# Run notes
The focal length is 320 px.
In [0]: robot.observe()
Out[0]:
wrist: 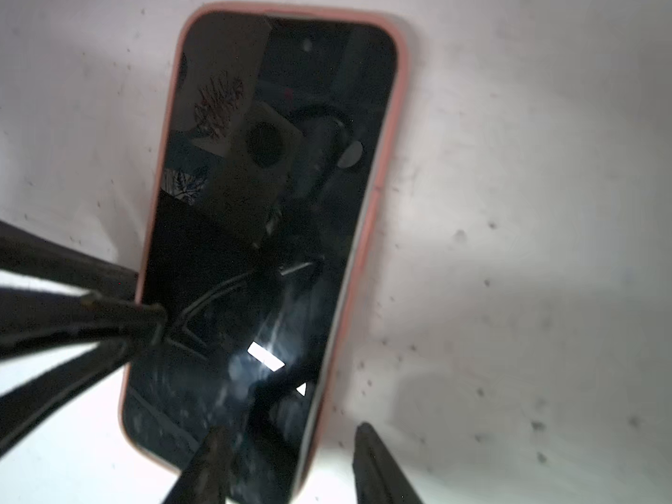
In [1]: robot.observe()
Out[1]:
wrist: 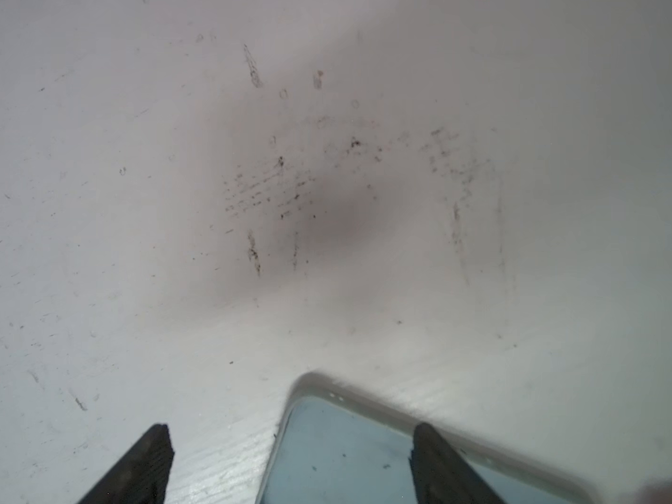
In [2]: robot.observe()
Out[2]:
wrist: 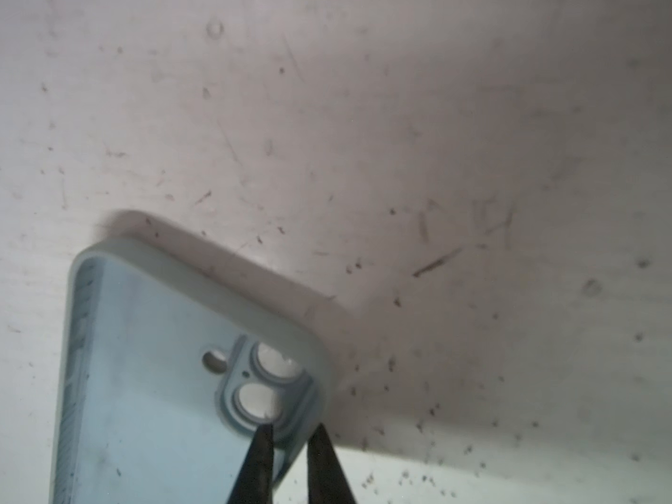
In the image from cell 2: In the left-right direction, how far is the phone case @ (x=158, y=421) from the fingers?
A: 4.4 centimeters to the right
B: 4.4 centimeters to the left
B
